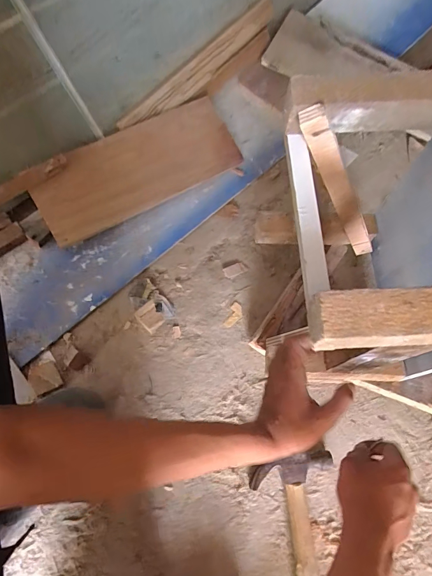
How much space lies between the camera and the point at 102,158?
0.653 metres

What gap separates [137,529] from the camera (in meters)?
0.507

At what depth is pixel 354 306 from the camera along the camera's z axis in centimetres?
28.9

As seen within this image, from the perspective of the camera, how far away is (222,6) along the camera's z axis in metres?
0.819

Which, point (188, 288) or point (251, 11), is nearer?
point (188, 288)

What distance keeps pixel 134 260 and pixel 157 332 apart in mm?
140

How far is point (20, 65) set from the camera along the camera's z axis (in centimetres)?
61.0

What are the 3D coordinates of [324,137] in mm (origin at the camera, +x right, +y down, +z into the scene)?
(112, -154, 392)

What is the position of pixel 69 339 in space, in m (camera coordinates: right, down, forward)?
(-0.248, 0.090, 0.604)

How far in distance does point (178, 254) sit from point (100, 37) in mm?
420

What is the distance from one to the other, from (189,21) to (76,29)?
0.848 ft

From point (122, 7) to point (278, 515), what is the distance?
0.881 metres

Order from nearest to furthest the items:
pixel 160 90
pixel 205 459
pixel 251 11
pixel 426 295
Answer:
pixel 426 295, pixel 205 459, pixel 160 90, pixel 251 11

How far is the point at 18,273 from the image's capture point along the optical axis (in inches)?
24.63

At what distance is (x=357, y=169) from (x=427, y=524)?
65.6 centimetres

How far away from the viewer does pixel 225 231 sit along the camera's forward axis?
2.307 feet

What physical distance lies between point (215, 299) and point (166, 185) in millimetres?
231

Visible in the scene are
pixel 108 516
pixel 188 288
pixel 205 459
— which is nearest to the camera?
pixel 205 459

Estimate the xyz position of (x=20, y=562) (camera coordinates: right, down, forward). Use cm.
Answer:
(-28.0, 39.3, 48.5)

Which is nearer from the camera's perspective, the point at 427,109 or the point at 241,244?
the point at 427,109

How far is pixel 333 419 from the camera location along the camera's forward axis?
0.372m

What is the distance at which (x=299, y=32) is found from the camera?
0.860m
